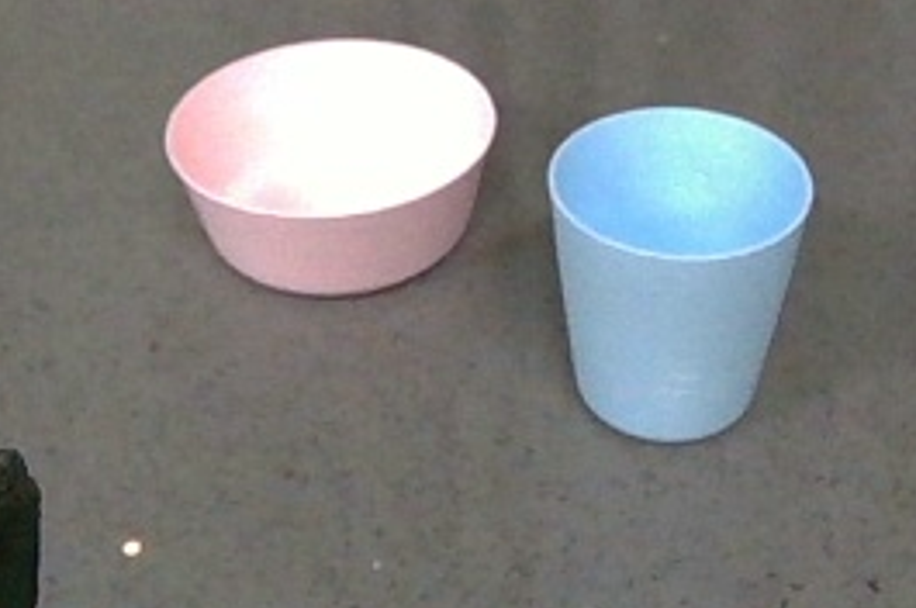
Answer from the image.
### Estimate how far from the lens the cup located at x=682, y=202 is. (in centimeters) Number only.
44.8

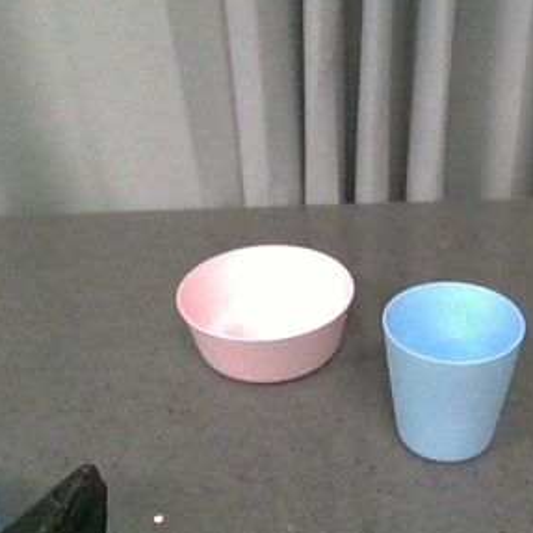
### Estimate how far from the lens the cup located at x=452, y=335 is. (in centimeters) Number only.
44.9

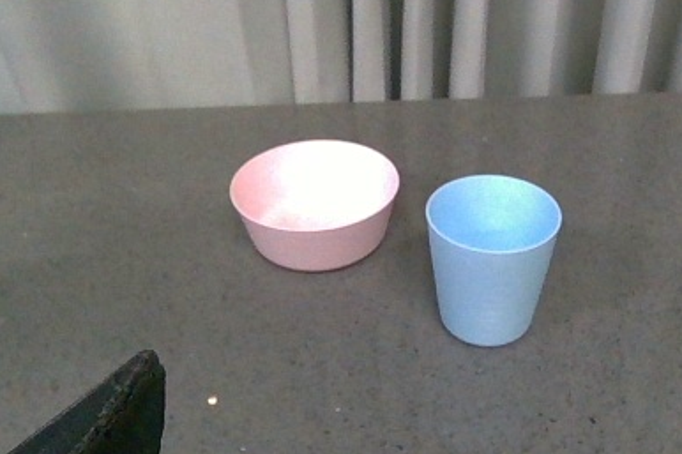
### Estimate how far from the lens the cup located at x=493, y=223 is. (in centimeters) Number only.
44.7

